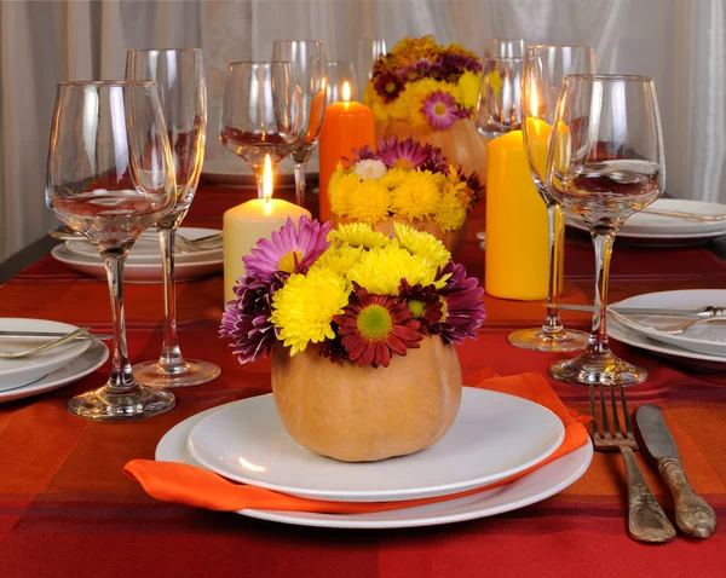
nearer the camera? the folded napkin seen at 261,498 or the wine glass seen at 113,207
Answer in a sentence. Checking the folded napkin seen at 261,498 against the wine glass seen at 113,207, the one with less depth is the folded napkin.
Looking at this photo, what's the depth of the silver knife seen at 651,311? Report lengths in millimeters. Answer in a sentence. The silver knife seen at 651,311 is at a depth of 1357 millimeters.
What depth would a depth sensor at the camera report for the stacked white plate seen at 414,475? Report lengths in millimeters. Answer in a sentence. The estimated depth of the stacked white plate seen at 414,475 from the camera is 981 millimeters.
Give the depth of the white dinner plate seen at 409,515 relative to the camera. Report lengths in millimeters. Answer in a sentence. The camera is separated from the white dinner plate seen at 409,515 by 939 millimeters.
